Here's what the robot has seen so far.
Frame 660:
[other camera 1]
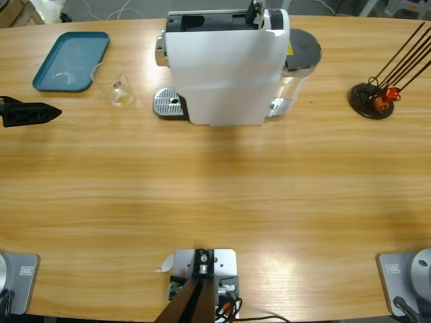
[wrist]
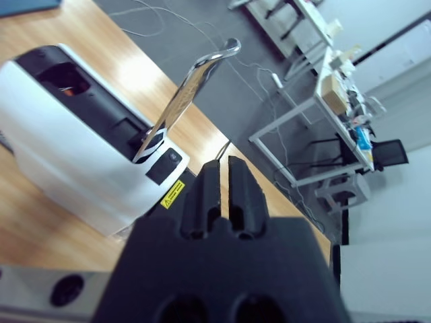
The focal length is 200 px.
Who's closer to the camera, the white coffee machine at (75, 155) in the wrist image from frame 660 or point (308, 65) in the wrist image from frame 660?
Closer: the white coffee machine at (75, 155) in the wrist image from frame 660
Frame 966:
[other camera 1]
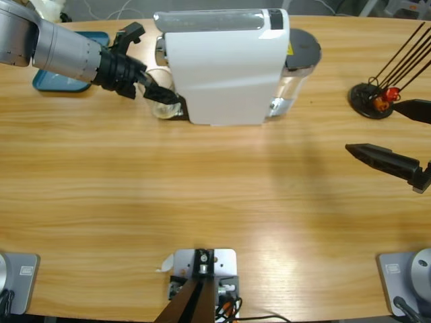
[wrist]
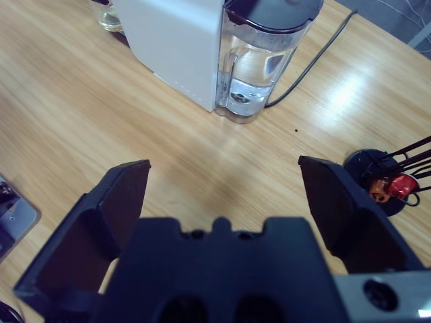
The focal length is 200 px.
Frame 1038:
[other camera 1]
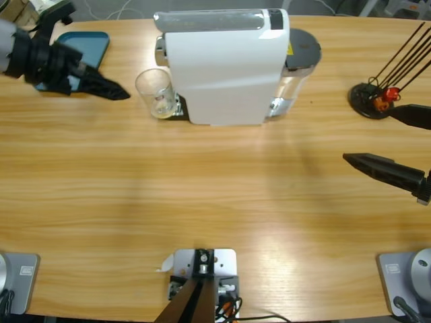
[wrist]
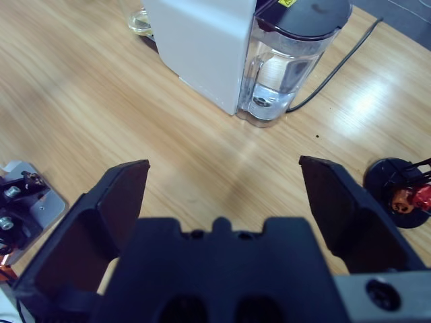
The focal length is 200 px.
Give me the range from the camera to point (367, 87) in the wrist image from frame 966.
About 0.38 m.
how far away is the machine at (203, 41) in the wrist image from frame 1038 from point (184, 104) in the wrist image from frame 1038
~0.12 m
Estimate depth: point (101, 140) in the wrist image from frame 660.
Point (101, 140) in the wrist image from frame 660 sits about 0.20 m away.
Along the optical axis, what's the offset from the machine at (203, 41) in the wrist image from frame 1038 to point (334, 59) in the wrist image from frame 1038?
Point (334, 59) in the wrist image from frame 1038 is farther by 0.14 m.
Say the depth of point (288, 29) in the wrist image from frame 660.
I'd estimate 3.37 m.
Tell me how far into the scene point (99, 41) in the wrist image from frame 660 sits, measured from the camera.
It's about 0.48 m away.
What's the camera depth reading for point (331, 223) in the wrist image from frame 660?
About 2.50 m.
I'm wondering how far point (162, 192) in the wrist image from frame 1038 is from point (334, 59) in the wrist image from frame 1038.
About 0.41 m, straight-line.
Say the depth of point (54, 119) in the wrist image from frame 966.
Somewhere near 0.31 m.
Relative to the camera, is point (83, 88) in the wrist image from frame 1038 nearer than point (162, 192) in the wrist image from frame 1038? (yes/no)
No
